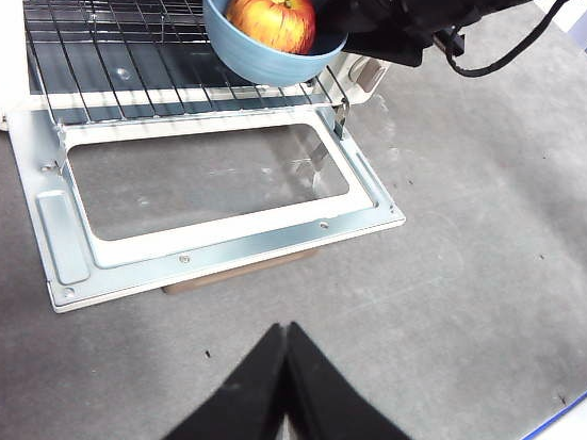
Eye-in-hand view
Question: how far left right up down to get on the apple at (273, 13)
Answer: The offset is 0.011 meters left and 0.088 meters up.

